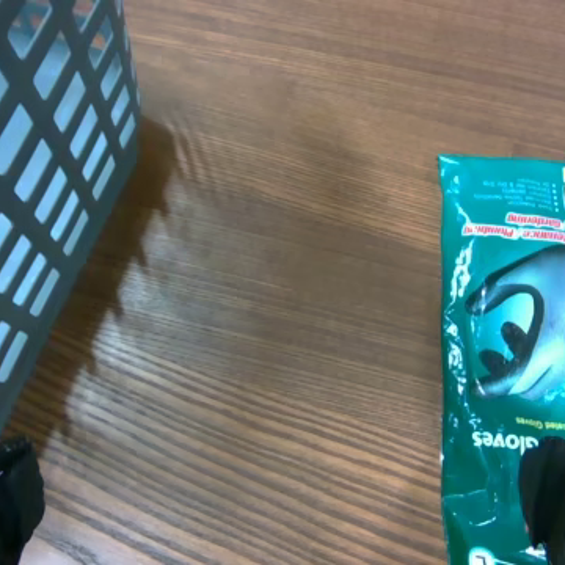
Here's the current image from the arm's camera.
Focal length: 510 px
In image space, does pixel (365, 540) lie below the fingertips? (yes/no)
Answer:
Yes.
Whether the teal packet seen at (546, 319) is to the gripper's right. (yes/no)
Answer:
yes
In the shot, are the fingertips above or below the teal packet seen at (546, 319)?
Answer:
In the shot, the fingertips are below the teal packet seen at (546, 319).
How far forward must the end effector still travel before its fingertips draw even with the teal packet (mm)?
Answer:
191 mm more.
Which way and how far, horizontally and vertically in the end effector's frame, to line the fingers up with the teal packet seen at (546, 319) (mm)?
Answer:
It's 154 mm right and 79 mm down.
